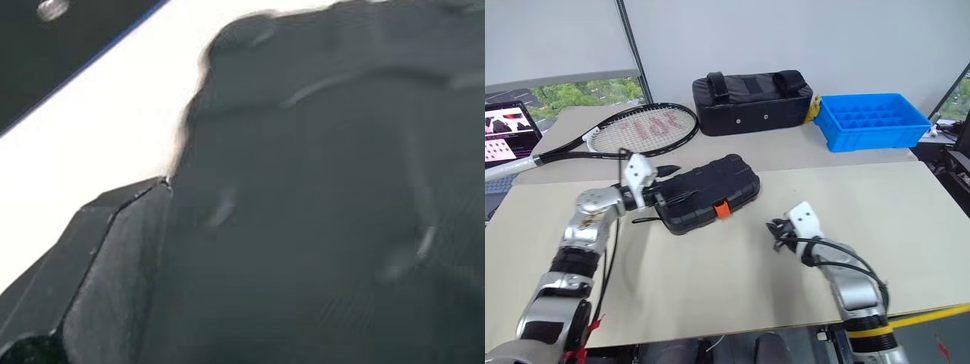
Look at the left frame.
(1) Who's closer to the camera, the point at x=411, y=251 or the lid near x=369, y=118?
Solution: the point at x=411, y=251
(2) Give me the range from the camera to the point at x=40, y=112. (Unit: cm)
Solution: 30.5 cm
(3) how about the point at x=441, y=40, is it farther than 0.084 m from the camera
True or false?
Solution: true
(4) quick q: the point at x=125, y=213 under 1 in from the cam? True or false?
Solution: false
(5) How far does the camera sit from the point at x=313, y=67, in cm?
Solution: 18.9 cm
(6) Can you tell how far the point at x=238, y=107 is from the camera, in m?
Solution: 0.182 m
